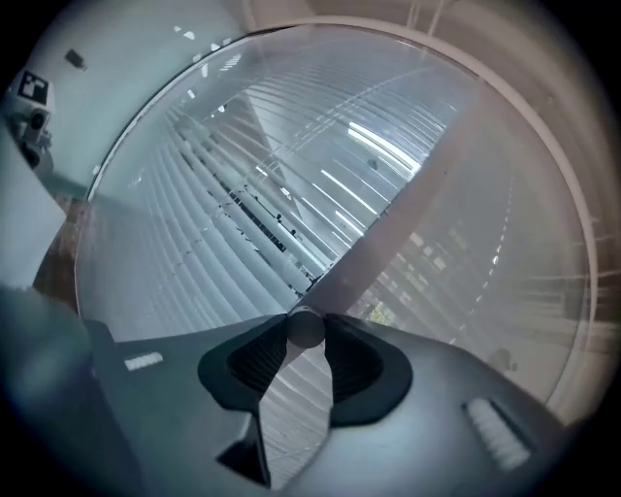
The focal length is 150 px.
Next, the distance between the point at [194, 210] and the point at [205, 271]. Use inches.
3.5 inches
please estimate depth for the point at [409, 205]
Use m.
0.116 metres
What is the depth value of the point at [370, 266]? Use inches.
4.4 inches
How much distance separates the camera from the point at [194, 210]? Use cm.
17.5 centimetres
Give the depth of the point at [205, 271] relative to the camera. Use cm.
15.7 centimetres
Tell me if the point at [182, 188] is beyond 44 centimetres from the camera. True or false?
False
